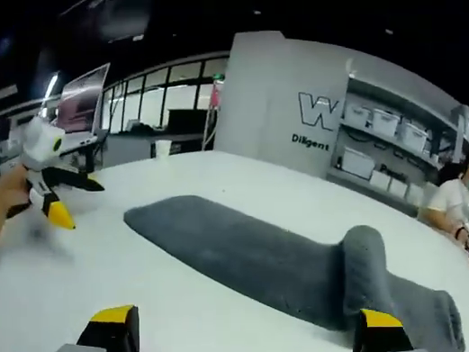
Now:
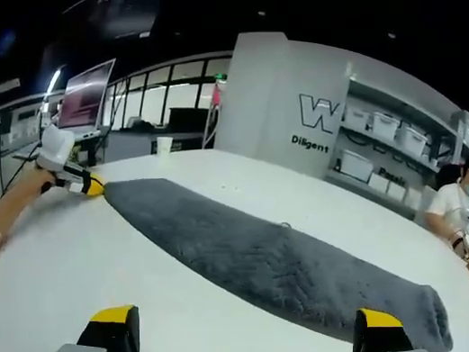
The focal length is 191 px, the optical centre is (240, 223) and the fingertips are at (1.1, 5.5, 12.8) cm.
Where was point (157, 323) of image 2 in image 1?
[159, 324]
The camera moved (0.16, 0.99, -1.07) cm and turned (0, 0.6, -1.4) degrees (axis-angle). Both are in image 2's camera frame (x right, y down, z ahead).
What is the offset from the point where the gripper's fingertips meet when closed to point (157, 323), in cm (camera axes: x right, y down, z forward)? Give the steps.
Match in image 1: (159, 324)
Lens distortion: too large to triangulate
Depth by eye ≈ 15.0 cm
Right of the camera ≈ -7.8 cm
Down from the camera ≈ 9.4 cm
Offset = (right, down, depth) − fingertips = (-7.8, 9.4, 15.0) − (1.1, 5.5, 12.8) = (-8.9, 3.9, 2.2) cm
Would closing now pinch that exact spot? no
